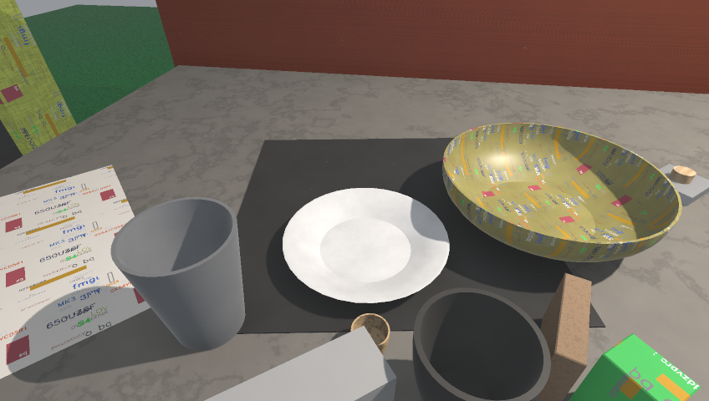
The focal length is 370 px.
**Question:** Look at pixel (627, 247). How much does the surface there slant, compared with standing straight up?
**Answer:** 4 deg.

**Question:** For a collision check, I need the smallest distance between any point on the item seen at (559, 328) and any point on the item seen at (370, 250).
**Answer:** 0.09 m.

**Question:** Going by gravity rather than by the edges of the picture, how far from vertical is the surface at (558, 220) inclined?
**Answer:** 90 deg.

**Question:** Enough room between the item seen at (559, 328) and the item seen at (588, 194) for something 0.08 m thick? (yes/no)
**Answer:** No.

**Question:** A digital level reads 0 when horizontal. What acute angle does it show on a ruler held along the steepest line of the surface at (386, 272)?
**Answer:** 0 deg.

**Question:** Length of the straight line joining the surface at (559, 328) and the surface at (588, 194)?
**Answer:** 0.27 m.

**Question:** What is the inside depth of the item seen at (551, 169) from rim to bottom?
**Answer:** 0.06 m.

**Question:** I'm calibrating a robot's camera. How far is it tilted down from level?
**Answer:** 37 deg.

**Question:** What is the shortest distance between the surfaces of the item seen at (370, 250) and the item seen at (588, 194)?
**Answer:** 0.02 m.

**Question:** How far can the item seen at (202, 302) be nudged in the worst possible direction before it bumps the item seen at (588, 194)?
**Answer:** 0.22 m.

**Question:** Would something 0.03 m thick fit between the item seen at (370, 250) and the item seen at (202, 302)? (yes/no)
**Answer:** Yes.

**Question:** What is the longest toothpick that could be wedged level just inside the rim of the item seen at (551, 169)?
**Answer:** 0.23 m.

